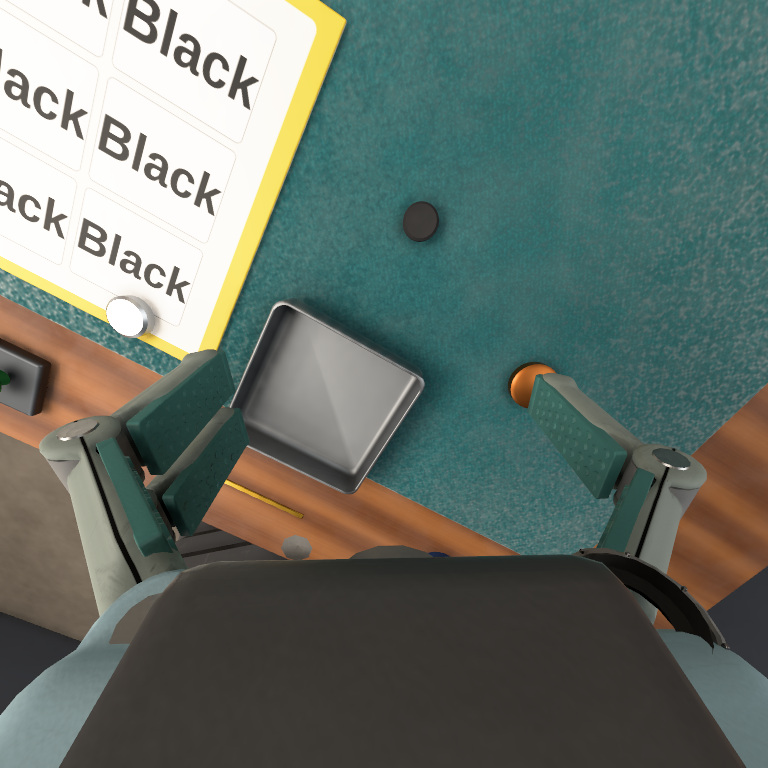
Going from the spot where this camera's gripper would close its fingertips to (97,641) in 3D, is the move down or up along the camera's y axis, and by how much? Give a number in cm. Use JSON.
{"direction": "down", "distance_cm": 2.6}

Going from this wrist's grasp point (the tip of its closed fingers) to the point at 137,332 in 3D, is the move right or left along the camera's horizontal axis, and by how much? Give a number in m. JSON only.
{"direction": "left", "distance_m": 0.202}

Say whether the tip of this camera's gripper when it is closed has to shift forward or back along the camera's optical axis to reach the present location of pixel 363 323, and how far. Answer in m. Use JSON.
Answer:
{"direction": "forward", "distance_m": 0.134}

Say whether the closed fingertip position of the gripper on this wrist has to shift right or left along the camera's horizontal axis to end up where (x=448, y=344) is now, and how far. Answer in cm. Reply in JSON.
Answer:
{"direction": "right", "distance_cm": 5.4}

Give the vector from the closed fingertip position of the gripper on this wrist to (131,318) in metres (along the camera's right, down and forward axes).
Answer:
(-0.204, -0.058, 0.126)

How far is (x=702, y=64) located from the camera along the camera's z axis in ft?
0.67

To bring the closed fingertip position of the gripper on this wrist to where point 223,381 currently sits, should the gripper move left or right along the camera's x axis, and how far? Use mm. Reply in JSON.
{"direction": "left", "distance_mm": 60}

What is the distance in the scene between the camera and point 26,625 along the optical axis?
1.54m

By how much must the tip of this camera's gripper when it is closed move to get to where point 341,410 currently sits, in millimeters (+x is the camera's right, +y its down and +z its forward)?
(-39, 19, 158)

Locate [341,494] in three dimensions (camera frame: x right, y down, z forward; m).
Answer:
(-0.044, 0.114, 0.331)

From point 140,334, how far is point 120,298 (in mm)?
30

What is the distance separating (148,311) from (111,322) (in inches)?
1.20

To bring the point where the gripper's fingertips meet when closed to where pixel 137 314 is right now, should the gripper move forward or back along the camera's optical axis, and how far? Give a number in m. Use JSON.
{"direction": "forward", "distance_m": 0.125}

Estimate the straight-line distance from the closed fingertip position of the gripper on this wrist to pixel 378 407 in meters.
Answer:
0.16

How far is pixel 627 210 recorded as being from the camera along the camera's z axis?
232 mm

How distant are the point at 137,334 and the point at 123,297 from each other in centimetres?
3.0

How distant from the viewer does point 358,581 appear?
0.067ft

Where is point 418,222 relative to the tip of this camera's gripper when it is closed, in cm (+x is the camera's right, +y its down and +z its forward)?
(2.4, -12.1, 9.8)

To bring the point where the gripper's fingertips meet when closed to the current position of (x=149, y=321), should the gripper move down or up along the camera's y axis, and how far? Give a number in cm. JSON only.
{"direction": "up", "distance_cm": 5.6}

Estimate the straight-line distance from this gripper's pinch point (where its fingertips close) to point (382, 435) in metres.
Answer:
0.16
